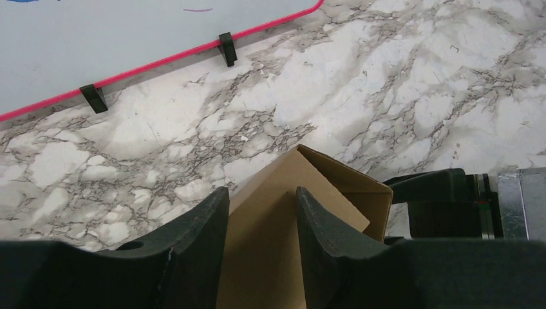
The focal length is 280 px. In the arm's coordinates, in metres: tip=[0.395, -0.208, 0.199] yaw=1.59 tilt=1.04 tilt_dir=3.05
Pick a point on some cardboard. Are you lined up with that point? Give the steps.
Cardboard: at (260, 279)
Spot straight below the gripper: (262, 192)
Gap right in the picture ≈ -0.001 m
Gap up in the picture ≈ -0.044 m
Picture right, in the arm's axes = (cos(yaw), sin(yaw)) = (cos(1.59), sin(1.59)) = (-0.019, 1.000)
Picture up, in the arm's axes = (-sin(yaw), cos(yaw)) = (-1.000, -0.019)
Move = gap right * picture right + gap up * picture up = -0.001 * (-0.019, 1.000) + (-0.044) * (-1.000, -0.019) = (0.044, 0.000) m
Target = tip + move = (0.395, -0.208) + (0.044, 0.000) = (0.439, -0.208) m
Distance to move = sqrt(0.044^2 + 0.000^2) = 0.044 m
Lined up (within 0.02 m)? 0.044 >= 0.02, so no
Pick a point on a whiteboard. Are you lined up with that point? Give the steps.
Whiteboard: at (78, 42)
Spot straight below the gripper: (262, 192)
Gap right in the picture ≈ -0.155 m
Gap up in the picture ≈ 0.142 m
Picture right, in the arm's axes = (cos(yaw), sin(yaw)) = (cos(1.59), sin(1.59)) = (-0.019, 1.000)
Picture up, in the arm's axes = (-sin(yaw), cos(yaw)) = (-1.000, -0.019)
Move = gap right * picture right + gap up * picture up = -0.155 * (-0.019, 1.000) + 0.142 * (-1.000, -0.019) = (-0.139, -0.158) m
Target = tip + move = (0.395, -0.208) + (-0.139, -0.158) = (0.256, -0.366) m
Distance to move = sqrt((-0.139)^2 + (-0.158)^2) = 0.210 m
Lined up (within 0.02 m)? 0.210 >= 0.02, so no
